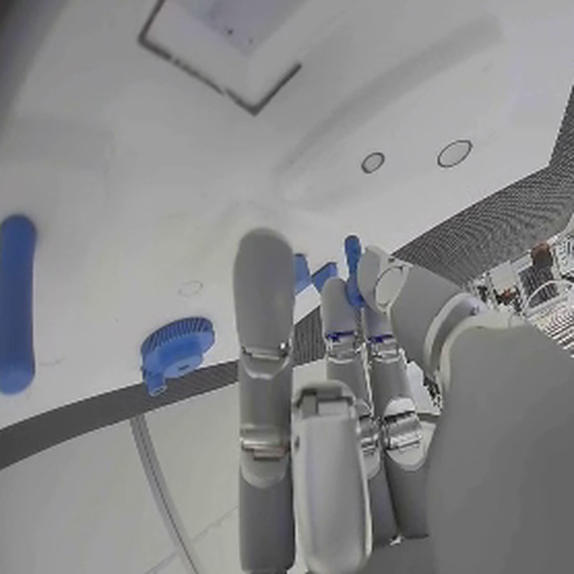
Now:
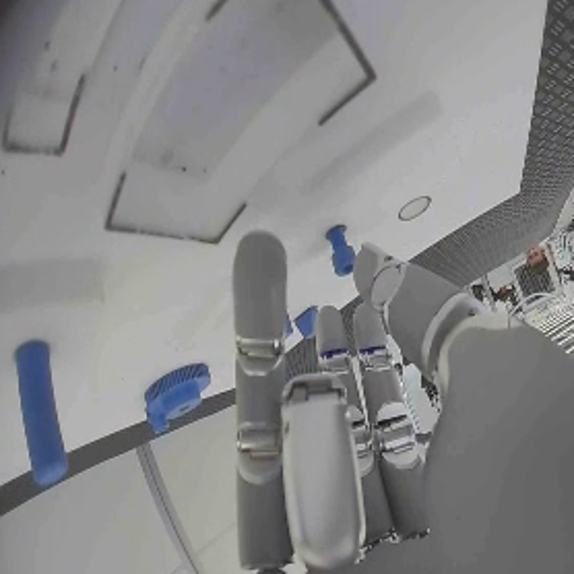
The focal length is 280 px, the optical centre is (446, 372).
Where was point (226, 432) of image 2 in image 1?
[227, 412]
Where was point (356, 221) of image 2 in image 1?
[394, 155]
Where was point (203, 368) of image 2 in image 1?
[207, 324]
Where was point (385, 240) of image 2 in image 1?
[415, 194]
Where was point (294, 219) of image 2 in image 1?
[335, 131]
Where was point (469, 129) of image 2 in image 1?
[522, 71]
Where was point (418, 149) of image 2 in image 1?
[472, 79]
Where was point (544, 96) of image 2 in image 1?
out of view
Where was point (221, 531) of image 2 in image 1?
[216, 519]
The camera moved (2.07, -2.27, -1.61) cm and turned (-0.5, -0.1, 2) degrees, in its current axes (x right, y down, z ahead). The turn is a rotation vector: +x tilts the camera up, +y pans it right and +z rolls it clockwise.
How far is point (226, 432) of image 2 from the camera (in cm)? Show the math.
Same point in image 1: (227, 412)
Lens distortion: too large to triangulate
Estimated depth ≈ 71.6 cm
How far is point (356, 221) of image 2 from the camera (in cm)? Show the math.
Same point in image 1: (394, 155)
Lens distortion: too large to triangulate
Estimated depth ≈ 13.9 cm
